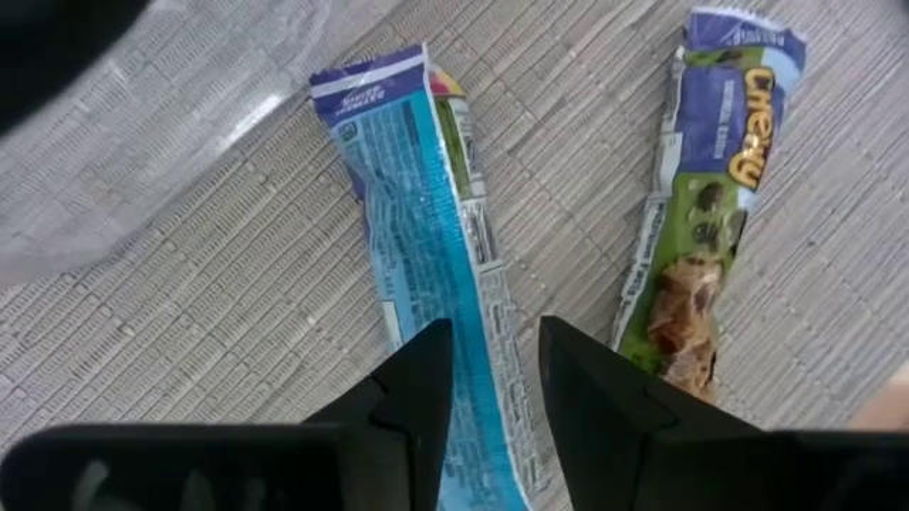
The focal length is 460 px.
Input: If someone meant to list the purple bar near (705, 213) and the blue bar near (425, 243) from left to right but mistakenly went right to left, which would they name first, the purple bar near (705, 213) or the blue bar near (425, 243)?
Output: The purple bar.
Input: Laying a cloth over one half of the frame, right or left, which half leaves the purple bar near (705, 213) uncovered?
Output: Left.
